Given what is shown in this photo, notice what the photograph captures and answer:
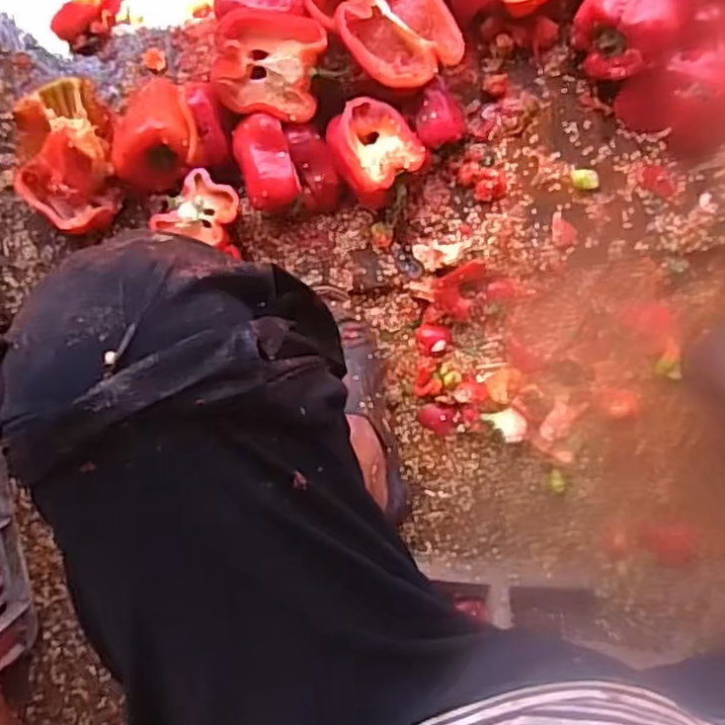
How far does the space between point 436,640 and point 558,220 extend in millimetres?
419

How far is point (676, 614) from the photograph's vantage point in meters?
0.704

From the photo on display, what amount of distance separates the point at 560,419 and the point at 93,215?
1.559 feet

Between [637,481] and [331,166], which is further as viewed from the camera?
[637,481]

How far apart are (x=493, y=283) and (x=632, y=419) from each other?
192 millimetres

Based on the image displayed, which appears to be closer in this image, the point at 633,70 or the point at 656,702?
the point at 656,702

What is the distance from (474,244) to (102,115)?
14.42 inches

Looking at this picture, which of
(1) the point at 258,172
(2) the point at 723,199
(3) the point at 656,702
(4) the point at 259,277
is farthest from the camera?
(2) the point at 723,199

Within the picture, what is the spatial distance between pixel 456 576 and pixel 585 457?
0.170m

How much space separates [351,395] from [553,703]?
0.302 m

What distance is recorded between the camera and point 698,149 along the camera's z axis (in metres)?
0.673

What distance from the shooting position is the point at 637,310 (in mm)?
674

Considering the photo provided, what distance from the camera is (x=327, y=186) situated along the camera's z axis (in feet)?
2.075

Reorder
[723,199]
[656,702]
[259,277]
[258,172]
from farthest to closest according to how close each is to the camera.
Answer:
[723,199] > [258,172] > [656,702] > [259,277]

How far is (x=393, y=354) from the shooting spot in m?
0.683

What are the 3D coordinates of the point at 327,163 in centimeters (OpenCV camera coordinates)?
(-3.2, -18.5, 62.7)

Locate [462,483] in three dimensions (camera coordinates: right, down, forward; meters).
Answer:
(0.099, 0.115, 0.695)

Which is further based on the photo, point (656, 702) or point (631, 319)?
point (631, 319)

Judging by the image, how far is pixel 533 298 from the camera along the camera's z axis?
680mm

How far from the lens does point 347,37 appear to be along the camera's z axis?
57.5cm

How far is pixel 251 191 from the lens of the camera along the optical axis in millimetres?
614

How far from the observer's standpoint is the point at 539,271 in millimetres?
673

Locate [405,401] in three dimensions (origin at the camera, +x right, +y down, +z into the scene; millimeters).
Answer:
(43, 35, 688)
